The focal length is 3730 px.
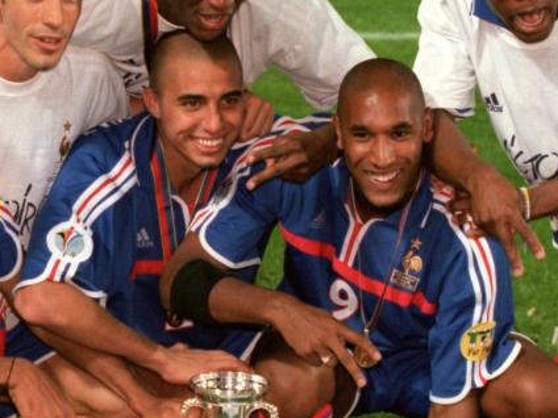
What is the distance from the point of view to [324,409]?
28.9 feet

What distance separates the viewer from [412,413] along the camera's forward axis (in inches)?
364

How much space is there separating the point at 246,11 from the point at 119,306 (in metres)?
1.07

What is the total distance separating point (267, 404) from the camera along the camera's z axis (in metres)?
7.95

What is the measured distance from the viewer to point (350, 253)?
8.93 metres

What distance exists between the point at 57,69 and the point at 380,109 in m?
1.29

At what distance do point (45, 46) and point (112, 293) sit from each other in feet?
2.06

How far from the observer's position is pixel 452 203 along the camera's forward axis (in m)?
8.73

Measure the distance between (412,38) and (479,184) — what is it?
11389mm

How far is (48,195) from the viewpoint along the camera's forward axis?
9.26 metres

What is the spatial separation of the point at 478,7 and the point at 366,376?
950 mm

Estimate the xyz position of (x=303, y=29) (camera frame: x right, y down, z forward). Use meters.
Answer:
(0.06, -0.48, 9.92)

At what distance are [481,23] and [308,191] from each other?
67cm

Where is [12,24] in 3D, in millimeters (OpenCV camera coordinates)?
(-654, -454, 9154)

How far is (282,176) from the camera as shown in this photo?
28.8ft

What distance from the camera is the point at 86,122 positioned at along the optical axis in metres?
9.63

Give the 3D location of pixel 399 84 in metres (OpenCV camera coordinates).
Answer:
(0.27, -0.28, 8.54)

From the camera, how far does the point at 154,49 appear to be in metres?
9.34
